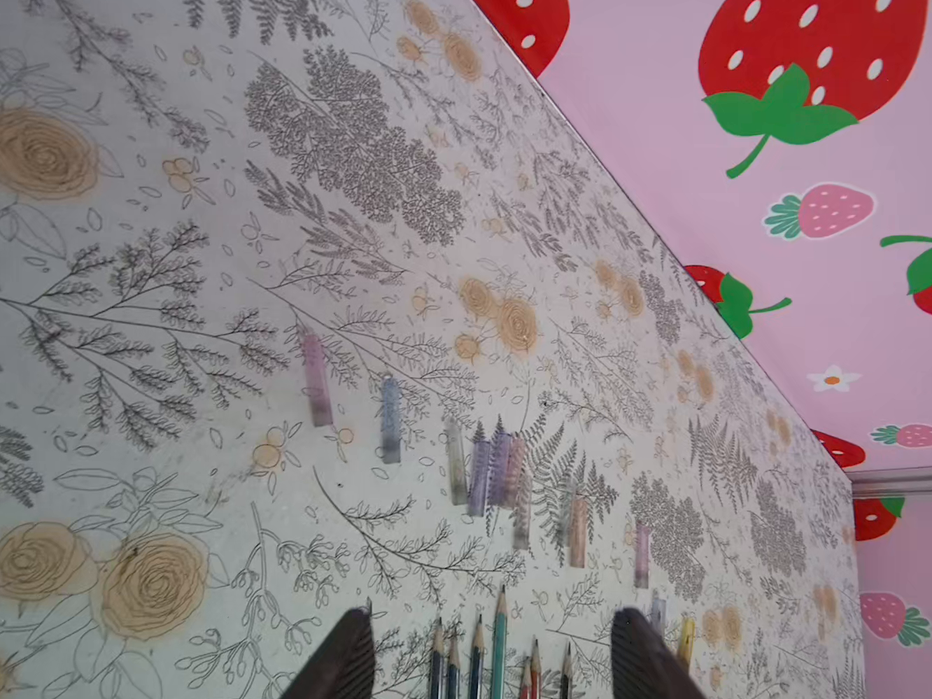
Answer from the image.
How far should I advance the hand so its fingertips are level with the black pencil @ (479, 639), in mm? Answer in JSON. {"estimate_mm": 118}
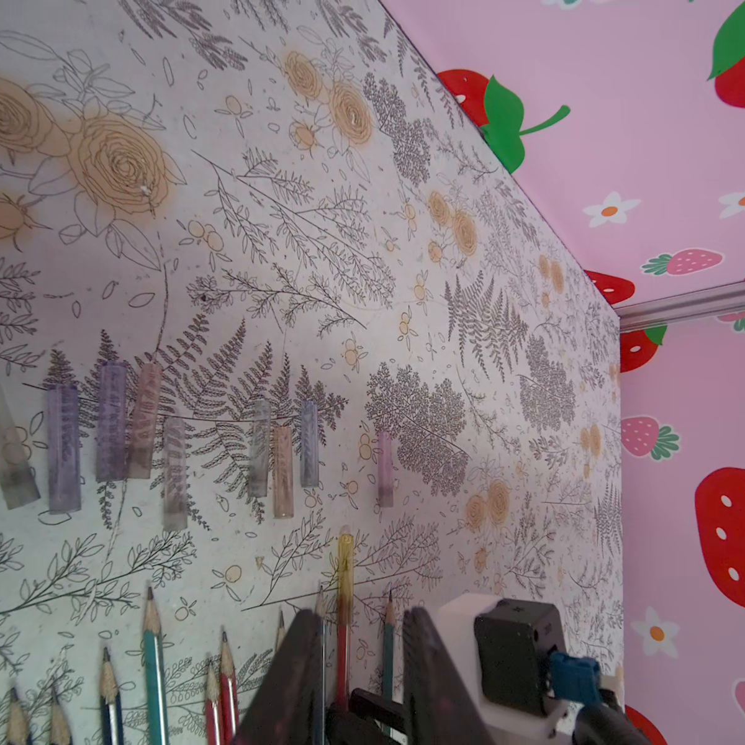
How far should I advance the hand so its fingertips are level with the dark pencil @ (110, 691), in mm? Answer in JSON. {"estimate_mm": 33}
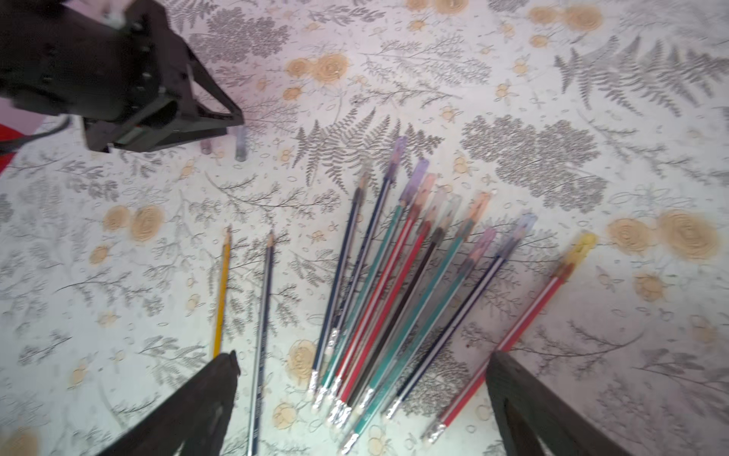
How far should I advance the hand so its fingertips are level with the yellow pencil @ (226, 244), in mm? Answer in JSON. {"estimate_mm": 152}
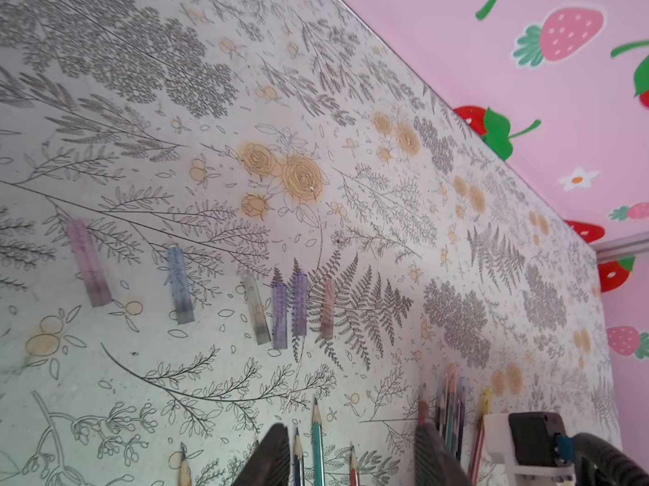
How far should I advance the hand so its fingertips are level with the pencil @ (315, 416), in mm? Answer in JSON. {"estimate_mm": 97}
